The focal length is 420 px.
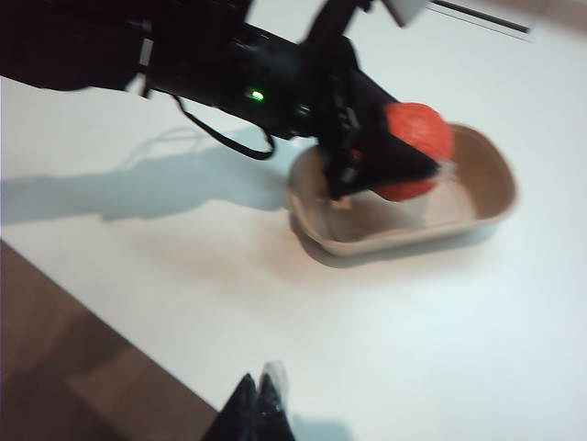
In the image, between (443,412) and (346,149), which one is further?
(443,412)

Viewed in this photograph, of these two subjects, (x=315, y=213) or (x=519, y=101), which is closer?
(x=315, y=213)

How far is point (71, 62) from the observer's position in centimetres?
21.5

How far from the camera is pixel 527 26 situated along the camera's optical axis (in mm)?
547

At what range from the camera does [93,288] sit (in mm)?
361

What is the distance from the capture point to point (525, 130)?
44.9 cm

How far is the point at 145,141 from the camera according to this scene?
1.494ft

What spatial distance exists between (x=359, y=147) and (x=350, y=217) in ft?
0.50

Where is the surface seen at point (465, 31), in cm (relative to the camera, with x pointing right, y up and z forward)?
(21.7, 24.3, 54.5)

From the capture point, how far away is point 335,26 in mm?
248

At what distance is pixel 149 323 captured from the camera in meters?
0.34

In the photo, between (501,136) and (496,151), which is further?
(501,136)

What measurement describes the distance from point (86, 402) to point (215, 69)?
3.272ft

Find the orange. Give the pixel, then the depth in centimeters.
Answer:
(421, 128), 29.8 centimeters

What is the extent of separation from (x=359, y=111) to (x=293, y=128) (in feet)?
0.17

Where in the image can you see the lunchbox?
[477,197]

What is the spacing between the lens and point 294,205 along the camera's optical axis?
34.7cm

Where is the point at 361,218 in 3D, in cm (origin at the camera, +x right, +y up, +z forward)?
(5.9, 0.1, 39.1)

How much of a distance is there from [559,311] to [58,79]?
38.8 cm
